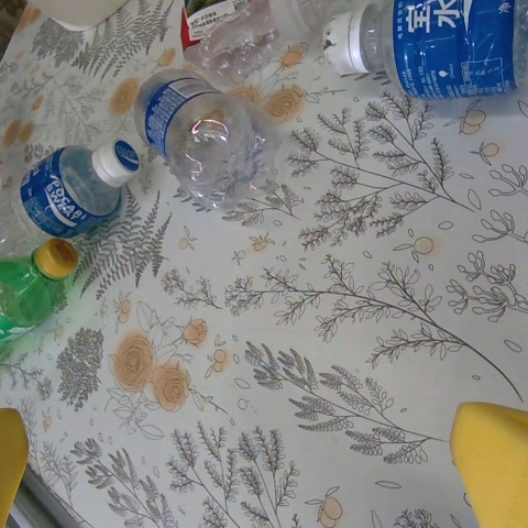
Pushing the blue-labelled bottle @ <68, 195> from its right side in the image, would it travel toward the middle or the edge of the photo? The edge.
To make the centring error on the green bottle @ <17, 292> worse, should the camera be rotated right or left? Right.
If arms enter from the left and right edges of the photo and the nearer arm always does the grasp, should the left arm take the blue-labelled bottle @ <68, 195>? Yes.
